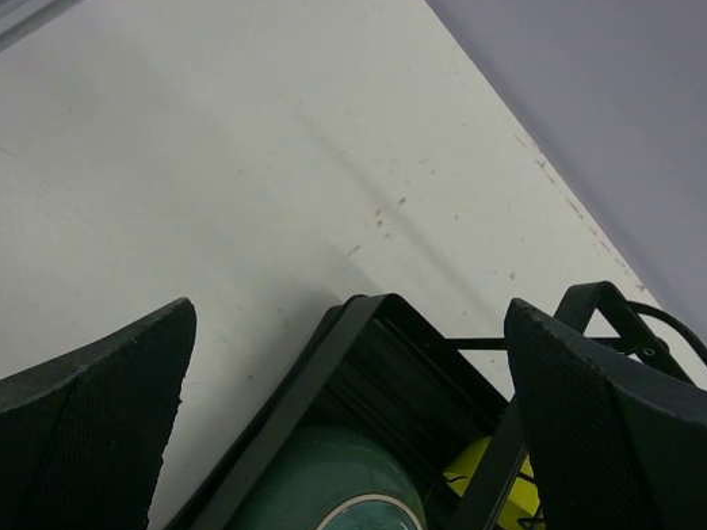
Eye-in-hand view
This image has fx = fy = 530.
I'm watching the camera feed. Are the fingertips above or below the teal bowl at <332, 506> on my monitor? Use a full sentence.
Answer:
In the 2D image, the fingertips are above the teal bowl at <332, 506>.
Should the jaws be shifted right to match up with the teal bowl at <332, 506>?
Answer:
No.
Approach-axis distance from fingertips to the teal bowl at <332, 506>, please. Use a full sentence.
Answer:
For the fingertips to be even with the teal bowl at <332, 506>, the arm must advance 0.015 m.
